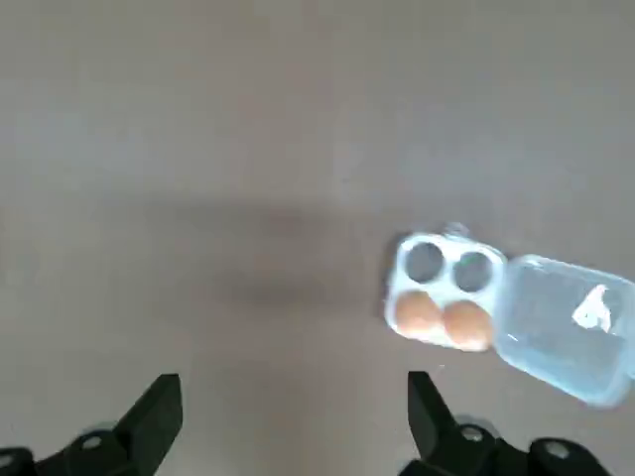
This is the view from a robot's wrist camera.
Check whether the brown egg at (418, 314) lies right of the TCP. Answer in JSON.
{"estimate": true}
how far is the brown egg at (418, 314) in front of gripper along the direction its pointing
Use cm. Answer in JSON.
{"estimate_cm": 20.2}
